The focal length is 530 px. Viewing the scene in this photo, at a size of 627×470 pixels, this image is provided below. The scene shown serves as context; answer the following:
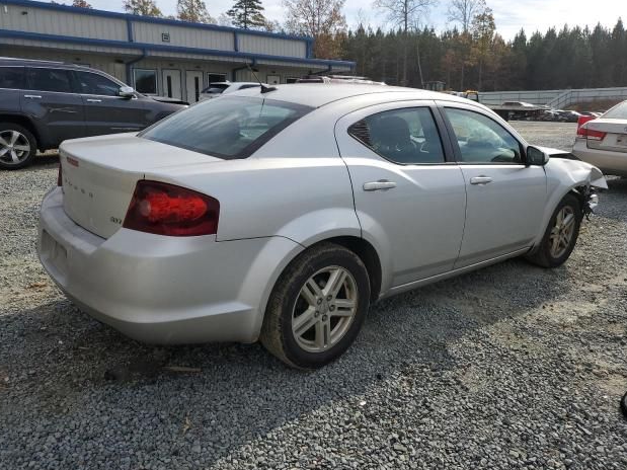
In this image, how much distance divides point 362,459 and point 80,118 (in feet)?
29.4

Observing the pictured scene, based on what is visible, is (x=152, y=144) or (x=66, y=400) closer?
(x=66, y=400)

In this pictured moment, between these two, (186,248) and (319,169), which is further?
(319,169)

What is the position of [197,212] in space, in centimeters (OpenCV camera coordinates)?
(-53, -10, 240)

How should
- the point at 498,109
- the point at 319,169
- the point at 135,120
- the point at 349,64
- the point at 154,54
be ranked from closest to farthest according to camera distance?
the point at 319,169
the point at 135,120
the point at 154,54
the point at 349,64
the point at 498,109

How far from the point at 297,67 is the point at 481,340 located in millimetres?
27956

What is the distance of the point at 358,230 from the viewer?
295 centimetres

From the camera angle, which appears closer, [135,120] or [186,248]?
[186,248]

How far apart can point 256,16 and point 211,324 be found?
78.7 metres

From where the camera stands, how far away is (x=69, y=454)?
7.39 ft

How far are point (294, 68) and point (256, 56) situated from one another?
343cm

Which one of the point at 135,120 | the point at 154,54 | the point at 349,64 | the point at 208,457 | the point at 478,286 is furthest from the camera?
the point at 349,64

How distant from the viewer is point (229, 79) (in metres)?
27.4

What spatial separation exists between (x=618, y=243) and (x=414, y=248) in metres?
3.67

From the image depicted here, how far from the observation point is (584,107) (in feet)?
189

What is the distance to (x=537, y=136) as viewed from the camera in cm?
2001

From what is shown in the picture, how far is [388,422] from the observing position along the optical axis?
8.41ft

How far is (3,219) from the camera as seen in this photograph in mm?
5750

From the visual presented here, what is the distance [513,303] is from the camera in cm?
406

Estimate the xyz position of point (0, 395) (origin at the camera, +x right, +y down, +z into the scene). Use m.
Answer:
(-1.56, 0.80, 2.64)

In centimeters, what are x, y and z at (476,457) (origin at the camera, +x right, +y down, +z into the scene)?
(73, 99, 235)

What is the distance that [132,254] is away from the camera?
7.82ft

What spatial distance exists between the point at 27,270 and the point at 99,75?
6781mm
